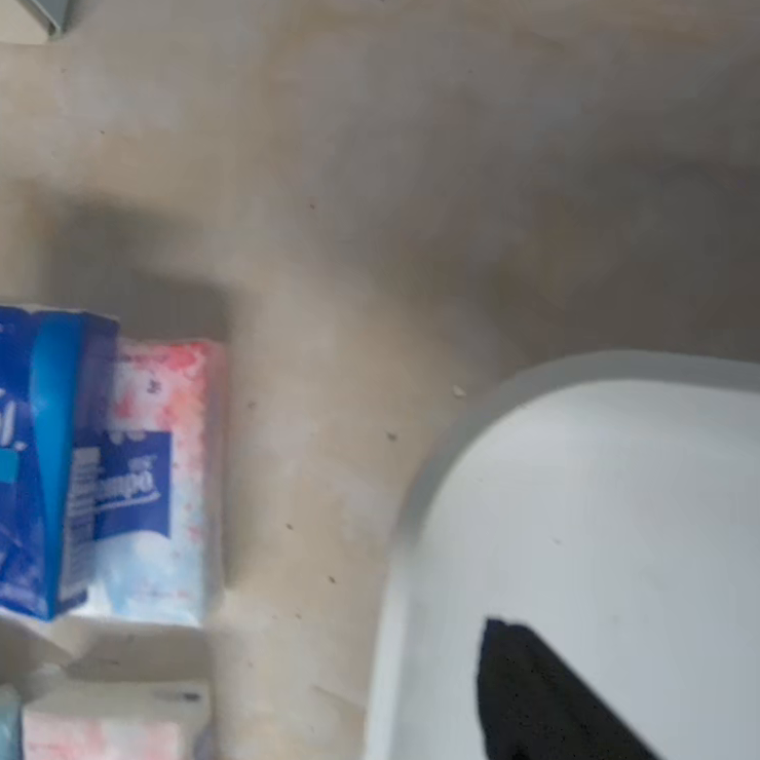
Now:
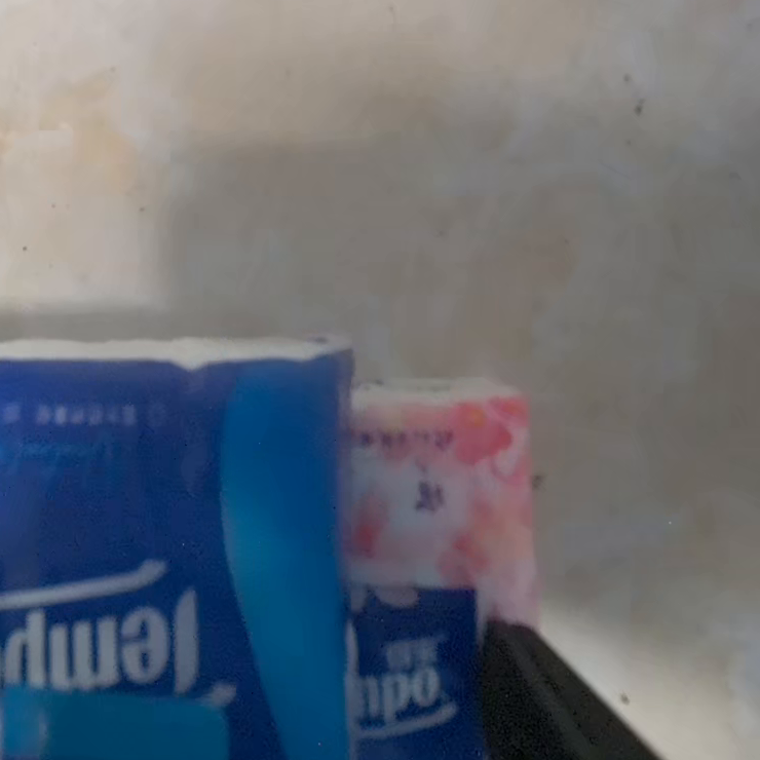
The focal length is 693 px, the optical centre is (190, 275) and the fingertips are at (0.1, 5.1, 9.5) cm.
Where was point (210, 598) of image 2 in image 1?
[20, 405]
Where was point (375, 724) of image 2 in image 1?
[120, 499]
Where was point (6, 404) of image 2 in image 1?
out of view
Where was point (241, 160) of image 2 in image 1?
[107, 224]
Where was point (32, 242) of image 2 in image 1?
out of view
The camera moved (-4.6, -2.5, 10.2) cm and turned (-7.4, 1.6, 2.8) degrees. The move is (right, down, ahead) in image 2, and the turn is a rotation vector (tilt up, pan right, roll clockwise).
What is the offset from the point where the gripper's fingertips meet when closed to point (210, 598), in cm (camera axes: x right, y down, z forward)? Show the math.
In image 1: (20, 405)
Lens distortion: small
Corrected for the turn = (20, 405) rotated by (7.4, -1.6, -2.8) degrees = (7, 323)
Shift in y = 323 - 598 = -275 px
Pixels from centre = 323 - 275 = 48 px
Depth = (focal length × move down - pixels from centre × move ahead) / shift = (693 × (-2.5) - 48 × 10.2) / (-275) = (-1732.5 - 489.6) / (-275) = -2222.1 / (-275) = 8.1 cm
Right of the camera ≈ 0.2 cm
Down from the camera ≈ 3.5 cm
Offset = (right, down, depth) - fingertips = (0.2, 3.5, 8.1) - (0.1, 5.1, 9.5) = (0.1, -1.6, -1.4) cm
Between the fingers? no
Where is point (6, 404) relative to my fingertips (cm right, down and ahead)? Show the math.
In image 1: out of view, so can't triangulate
Depth ≈ 7.5 cm
Right of the camera = (x - centre x) × depth / focal length = (6 - 190) × 7.5 / 693 = -2.0 cm
Down from the camera = (y - centre y) × depth / focal length = (404 - 275) × 7.5 / 693 = 1.4 cm
Offset = (right, down, depth) - fingertips = (-2.0, 1.4, 7.5) - (0.1, 5.1, 9.5) = (-2.1, -3.7, -2.0) cm
Between the fingers? no
